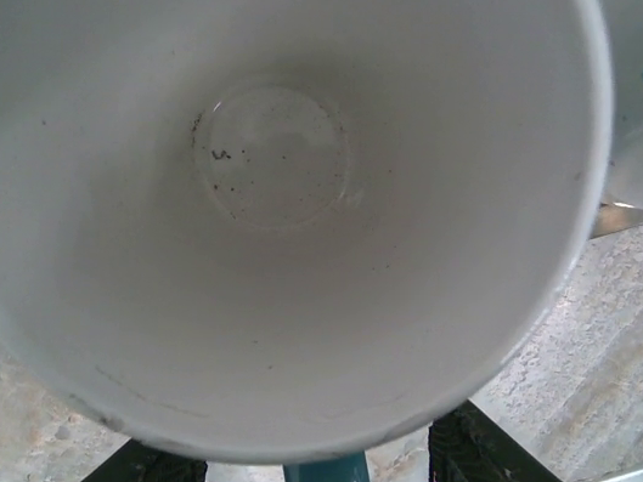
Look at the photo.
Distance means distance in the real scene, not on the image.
The straight-line distance between the spot at pixel (190, 91) and the spot at pixel (444, 142) is 6.8 cm.
From where the picture was taken, the spot at pixel (190, 91) is about 12.3 cm away.
The direct distance between the spot at pixel (479, 204) and the spot at pixel (639, 248) works out to 13.8 cm.
